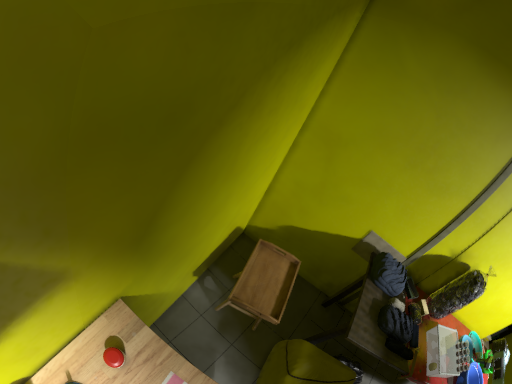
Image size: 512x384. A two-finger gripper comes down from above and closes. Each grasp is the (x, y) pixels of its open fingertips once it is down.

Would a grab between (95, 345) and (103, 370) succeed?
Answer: No

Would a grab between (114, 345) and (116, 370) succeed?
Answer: Yes

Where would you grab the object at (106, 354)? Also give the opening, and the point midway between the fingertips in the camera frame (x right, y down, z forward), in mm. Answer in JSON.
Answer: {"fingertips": [[112, 370], [118, 345]], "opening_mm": 80, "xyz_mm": [-393, 463, 482]}

